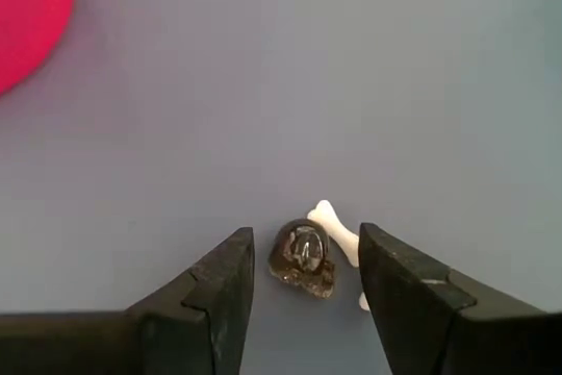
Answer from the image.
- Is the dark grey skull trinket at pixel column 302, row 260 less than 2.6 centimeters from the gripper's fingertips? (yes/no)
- yes
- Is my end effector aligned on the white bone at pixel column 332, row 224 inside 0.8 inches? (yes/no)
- yes
